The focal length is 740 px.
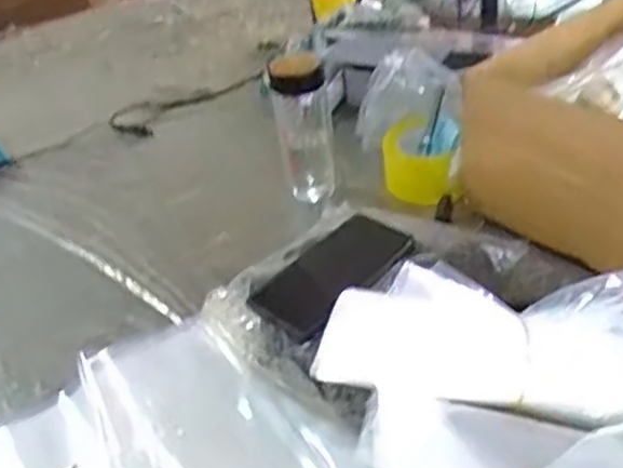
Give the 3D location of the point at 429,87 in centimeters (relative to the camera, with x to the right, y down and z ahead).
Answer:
(15.7, -19.5, 97.5)

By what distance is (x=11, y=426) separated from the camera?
68.0 centimetres

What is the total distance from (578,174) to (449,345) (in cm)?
28.0

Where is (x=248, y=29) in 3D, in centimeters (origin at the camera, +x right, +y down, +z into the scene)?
(-14.6, -47.5, 171.4)

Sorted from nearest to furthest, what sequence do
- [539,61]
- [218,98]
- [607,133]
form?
[607,133], [539,61], [218,98]

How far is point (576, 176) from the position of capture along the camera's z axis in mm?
748

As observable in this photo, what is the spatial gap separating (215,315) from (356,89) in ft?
1.909

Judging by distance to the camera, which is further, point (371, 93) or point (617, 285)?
point (371, 93)

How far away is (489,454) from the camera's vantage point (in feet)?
1.858

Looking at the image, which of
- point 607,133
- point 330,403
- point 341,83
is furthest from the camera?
point 341,83

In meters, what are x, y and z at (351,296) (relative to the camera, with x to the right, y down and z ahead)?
(0.032, 0.050, 0.587)

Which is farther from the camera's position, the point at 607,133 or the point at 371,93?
the point at 371,93

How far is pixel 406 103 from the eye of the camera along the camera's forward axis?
96.7 cm

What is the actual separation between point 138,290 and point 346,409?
348mm

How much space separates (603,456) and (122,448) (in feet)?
1.258

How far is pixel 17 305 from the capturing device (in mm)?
863

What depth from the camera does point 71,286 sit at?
86.3 centimetres

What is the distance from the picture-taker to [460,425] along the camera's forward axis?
0.573 metres

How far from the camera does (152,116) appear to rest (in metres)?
1.228

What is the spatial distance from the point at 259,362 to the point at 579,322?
276 mm

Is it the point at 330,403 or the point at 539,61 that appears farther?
the point at 539,61

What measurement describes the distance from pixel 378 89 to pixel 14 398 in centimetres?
56.3

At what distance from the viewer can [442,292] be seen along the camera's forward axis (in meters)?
0.574
